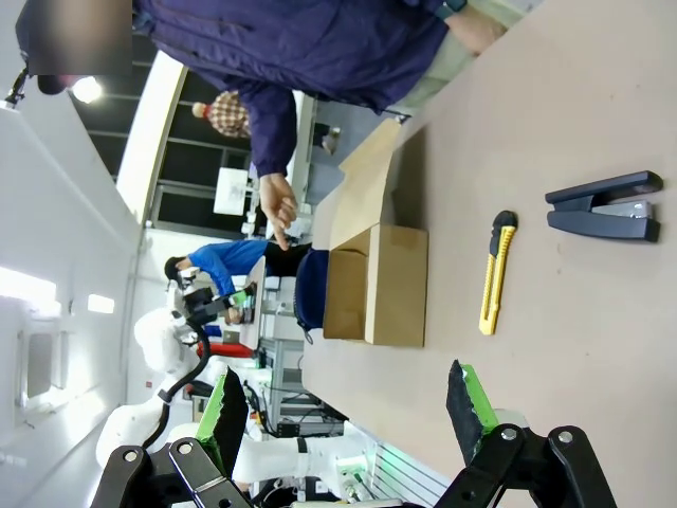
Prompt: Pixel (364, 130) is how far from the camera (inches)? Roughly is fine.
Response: It's 129 in away.

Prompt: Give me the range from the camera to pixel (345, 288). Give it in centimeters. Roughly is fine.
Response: The depth is 78 cm.

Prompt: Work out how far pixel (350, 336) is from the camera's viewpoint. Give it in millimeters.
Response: The camera is 772 mm from pixel (350, 336).

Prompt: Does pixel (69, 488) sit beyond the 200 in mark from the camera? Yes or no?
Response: no

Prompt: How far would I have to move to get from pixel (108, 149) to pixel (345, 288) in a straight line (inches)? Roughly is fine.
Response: ~262 in

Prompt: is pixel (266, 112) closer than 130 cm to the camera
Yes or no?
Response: yes

